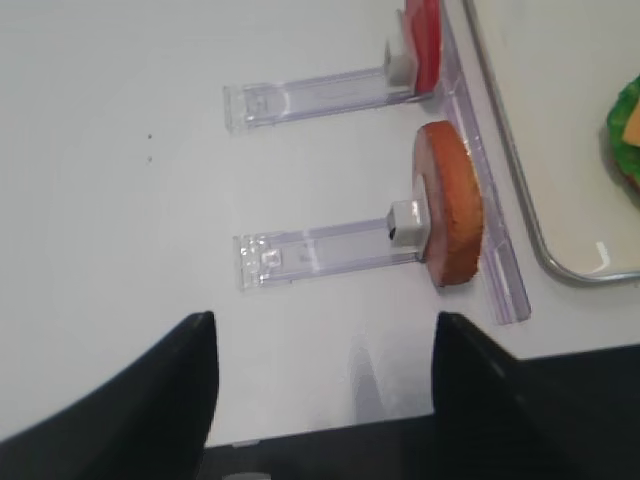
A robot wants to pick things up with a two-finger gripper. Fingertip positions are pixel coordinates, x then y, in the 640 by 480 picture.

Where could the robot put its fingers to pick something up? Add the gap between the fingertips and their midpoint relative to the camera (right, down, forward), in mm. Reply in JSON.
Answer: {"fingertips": [[395, 197], [497, 186]], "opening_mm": 57, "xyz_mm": [70, -15, 276]}

